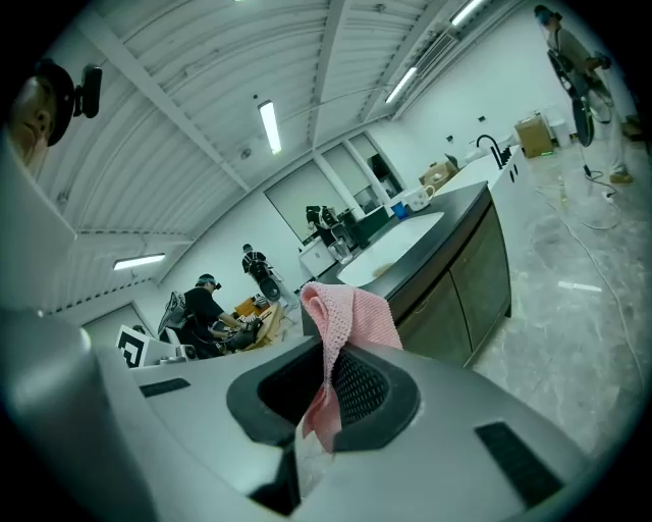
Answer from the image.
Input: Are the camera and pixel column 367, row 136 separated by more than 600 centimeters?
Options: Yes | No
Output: No
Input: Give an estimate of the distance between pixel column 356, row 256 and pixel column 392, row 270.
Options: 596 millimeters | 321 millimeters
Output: 321 millimeters
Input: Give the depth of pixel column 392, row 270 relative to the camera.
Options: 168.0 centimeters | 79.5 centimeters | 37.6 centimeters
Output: 37.6 centimeters
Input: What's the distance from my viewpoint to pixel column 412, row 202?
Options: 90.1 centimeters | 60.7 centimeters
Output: 60.7 centimeters
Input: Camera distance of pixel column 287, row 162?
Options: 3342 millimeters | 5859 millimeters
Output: 3342 millimeters
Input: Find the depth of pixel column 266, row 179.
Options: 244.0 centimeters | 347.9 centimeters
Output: 347.9 centimeters
